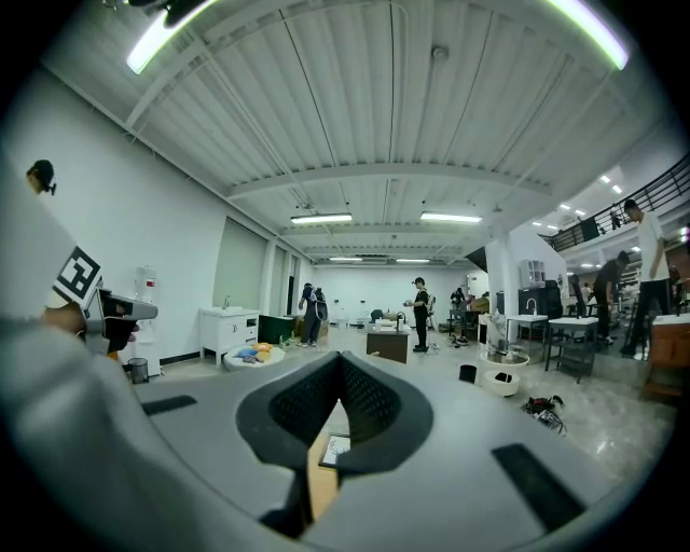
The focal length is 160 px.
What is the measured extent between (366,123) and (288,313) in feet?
17.098

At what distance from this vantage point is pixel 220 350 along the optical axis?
1939 mm

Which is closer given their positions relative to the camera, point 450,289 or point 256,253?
point 256,253

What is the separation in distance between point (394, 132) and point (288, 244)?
4297 mm

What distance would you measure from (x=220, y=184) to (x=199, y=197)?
15.58 inches

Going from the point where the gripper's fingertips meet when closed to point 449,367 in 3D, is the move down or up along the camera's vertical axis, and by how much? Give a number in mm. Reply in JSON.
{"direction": "down", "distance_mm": 1581}

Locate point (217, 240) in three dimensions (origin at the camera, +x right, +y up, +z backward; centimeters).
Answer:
(-220.5, 55.6, -242.5)

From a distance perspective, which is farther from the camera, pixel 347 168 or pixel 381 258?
pixel 381 258

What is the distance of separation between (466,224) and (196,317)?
18.744 feet

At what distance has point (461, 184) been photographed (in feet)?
6.701

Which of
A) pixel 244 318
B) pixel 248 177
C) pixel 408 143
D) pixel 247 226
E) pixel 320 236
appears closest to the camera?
pixel 408 143

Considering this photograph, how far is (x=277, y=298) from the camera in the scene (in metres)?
4.778

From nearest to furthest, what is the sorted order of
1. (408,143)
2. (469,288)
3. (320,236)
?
(408,143)
(320,236)
(469,288)

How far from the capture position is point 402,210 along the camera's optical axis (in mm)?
3065

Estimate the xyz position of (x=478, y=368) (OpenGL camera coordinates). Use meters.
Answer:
(2.263, -1.600, -2.007)

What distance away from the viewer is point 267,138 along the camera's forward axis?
143.2 centimetres

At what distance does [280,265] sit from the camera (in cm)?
494.4

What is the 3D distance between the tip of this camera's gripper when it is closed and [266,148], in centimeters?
236.7

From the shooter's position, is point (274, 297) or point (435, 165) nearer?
point (435, 165)

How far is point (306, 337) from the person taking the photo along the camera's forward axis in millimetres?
3580

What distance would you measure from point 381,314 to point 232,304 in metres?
4.288

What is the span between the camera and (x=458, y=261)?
518.6 cm

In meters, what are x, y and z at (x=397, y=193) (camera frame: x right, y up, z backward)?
(0.932, 1.346, -2.533)

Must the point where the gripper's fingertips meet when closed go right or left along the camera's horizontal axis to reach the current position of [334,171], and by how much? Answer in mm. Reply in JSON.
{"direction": "left", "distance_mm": 96}

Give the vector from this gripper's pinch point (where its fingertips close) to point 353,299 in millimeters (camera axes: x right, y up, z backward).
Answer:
(361, -843, -5288)

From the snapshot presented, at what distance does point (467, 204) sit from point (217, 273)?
488.0 cm

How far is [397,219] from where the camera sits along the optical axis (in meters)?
3.433
